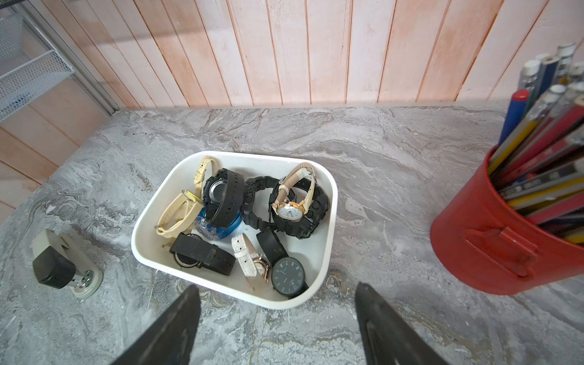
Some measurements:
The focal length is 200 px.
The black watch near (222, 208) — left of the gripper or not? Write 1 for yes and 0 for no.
1

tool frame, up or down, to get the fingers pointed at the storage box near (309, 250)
Down.

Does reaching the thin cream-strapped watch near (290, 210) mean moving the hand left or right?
Right.

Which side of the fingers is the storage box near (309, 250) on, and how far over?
Right 3.5 centimetres.

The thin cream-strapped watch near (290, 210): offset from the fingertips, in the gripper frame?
Right 1.0 centimetres, down 4.6 centimetres and forward 13.2 centimetres.

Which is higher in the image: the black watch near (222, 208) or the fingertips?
The black watch near (222, 208).

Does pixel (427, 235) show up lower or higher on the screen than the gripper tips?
Higher.

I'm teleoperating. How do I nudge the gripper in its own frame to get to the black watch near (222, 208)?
Left 7.1 centimetres, down 4.9 centimetres and forward 14.1 centimetres.

